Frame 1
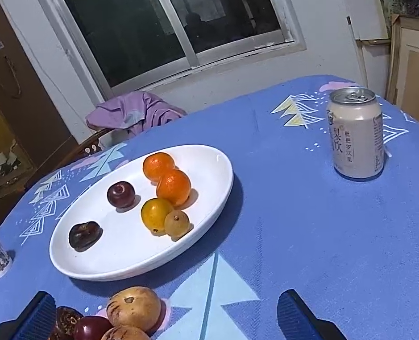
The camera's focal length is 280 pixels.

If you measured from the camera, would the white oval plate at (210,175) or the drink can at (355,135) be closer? the drink can
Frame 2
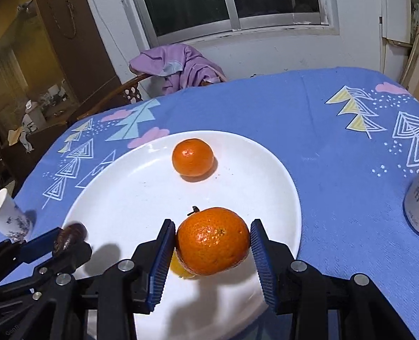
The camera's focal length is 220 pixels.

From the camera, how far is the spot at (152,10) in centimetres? approximately 108.5 cm
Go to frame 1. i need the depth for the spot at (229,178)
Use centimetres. approximately 30.0 cm
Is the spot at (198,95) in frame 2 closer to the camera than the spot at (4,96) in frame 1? yes
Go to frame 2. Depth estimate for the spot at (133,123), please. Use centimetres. approximately 42.2 cm
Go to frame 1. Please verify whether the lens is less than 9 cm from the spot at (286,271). no
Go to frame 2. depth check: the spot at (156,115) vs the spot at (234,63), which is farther the spot at (234,63)
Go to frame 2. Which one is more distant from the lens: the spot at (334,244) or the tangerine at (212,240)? the spot at (334,244)
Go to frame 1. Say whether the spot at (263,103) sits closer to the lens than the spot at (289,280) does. no
